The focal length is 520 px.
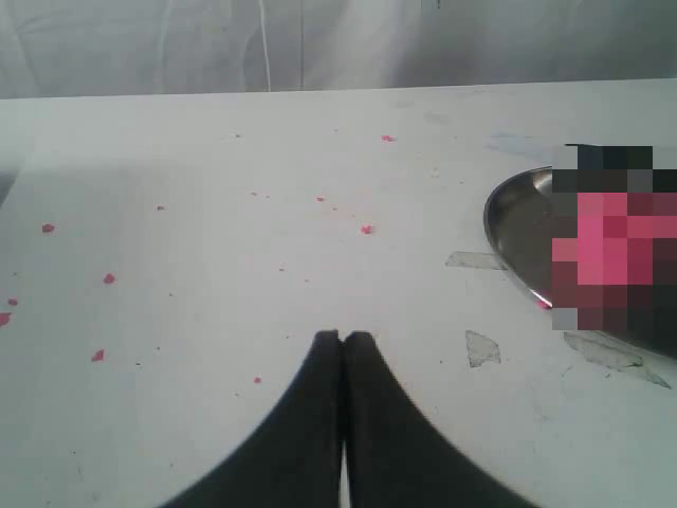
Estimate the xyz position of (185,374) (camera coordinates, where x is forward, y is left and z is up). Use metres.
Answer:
(0.321, 0.093, -0.088)

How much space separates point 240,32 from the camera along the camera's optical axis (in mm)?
742

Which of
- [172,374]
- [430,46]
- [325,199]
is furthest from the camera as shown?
[430,46]

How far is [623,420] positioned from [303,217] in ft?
0.916

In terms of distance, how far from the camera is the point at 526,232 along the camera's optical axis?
1.479 ft

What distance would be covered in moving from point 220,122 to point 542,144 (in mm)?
381

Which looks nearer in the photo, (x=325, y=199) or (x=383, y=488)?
(x=383, y=488)

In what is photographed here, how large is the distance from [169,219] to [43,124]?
0.269m

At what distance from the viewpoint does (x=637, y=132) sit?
2.129 ft

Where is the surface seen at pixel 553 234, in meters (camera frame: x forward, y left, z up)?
(0.450, -0.186, -0.003)

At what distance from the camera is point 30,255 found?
411 millimetres

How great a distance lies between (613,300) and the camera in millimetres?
384

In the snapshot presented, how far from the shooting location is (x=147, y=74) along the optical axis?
2.500 feet

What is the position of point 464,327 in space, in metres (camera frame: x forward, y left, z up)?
(0.358, -0.087, -0.067)

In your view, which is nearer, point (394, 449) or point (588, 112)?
point (394, 449)

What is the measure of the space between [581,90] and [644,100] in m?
0.084

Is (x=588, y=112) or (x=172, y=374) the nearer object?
(x=172, y=374)

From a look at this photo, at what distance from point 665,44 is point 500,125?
0.411m

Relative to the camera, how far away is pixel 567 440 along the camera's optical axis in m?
0.292

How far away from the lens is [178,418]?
0.297m

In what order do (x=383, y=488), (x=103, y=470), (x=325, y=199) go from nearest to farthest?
(x=383, y=488)
(x=103, y=470)
(x=325, y=199)

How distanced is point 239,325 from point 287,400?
0.277 m

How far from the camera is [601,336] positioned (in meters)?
0.358
